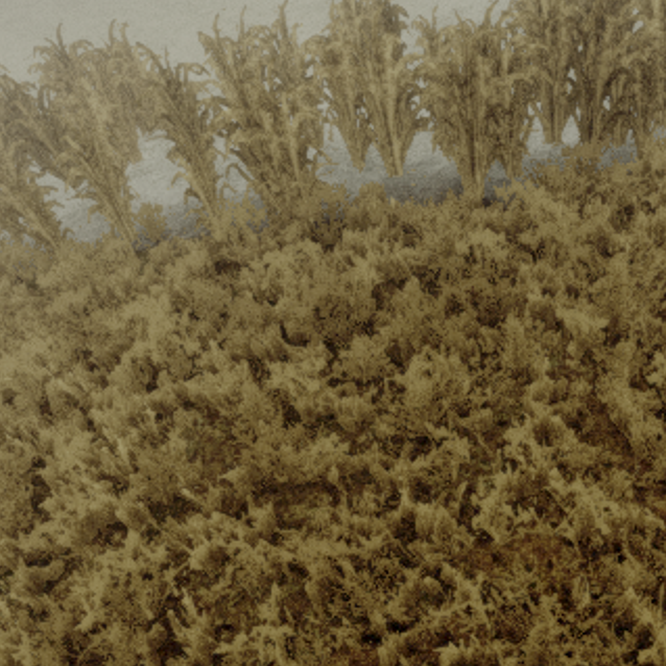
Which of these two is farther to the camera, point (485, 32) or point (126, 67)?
point (126, 67)

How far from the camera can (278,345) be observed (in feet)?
21.0

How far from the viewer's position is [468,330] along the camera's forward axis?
5793 millimetres

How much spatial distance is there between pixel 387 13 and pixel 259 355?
6.09m

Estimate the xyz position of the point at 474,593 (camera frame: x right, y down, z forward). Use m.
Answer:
(0.85, 1.53, 3.97)

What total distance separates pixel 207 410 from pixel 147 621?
196 centimetres

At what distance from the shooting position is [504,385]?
17.8ft

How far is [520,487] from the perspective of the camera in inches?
186

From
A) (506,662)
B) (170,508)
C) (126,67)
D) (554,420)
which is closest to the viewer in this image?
(506,662)

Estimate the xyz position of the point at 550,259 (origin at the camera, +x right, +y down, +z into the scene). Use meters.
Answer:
(1.97, -0.66, 5.89)

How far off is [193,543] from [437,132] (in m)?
5.07

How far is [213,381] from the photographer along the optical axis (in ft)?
19.8

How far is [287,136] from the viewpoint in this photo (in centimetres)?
733

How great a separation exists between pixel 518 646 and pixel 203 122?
7360 mm

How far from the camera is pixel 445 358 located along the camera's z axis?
544 cm

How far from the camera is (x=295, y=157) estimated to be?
7.46 m

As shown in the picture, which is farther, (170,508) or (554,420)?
(170,508)

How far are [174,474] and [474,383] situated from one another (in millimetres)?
2542

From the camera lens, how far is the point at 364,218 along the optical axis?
24.9 ft

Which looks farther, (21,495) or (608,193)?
(608,193)

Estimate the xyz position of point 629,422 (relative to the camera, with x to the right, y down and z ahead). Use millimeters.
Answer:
(2174, 651, 4794)

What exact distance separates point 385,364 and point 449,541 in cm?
165

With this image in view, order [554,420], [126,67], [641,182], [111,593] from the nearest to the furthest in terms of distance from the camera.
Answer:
[111,593], [554,420], [641,182], [126,67]
